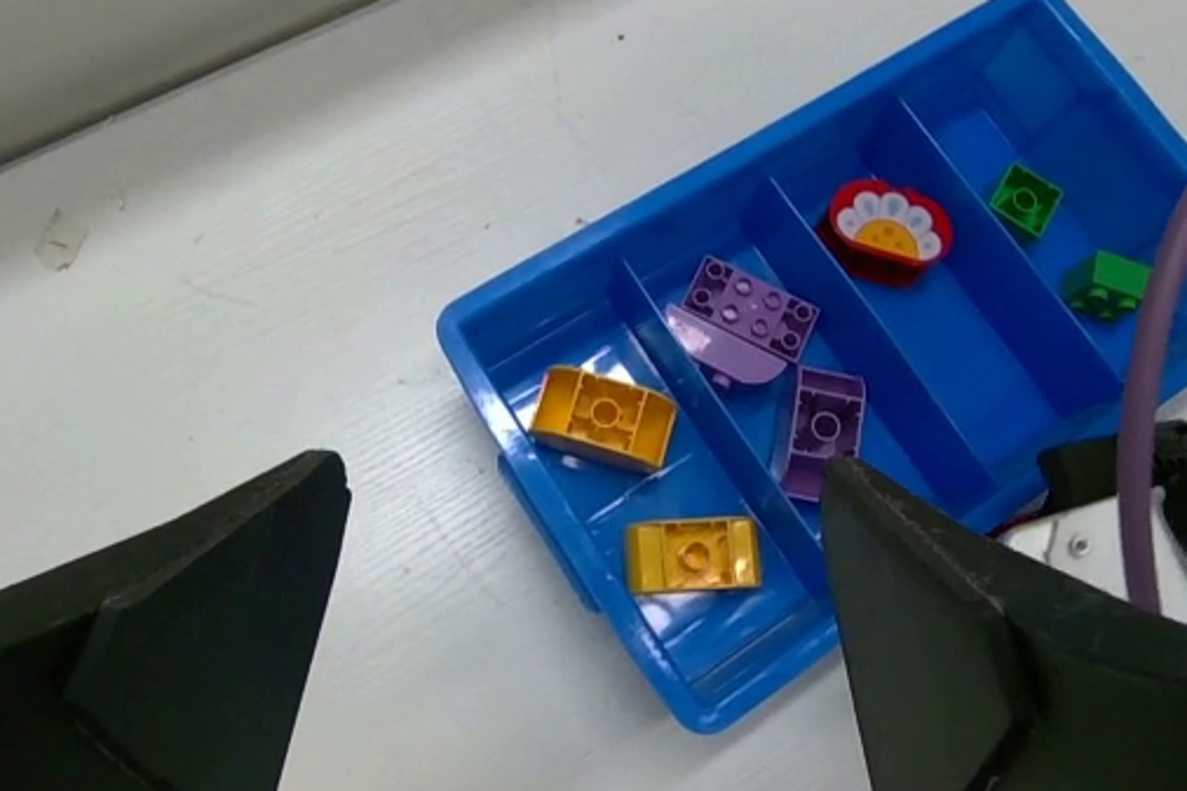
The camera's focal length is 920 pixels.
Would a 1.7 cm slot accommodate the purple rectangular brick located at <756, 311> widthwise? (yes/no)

no

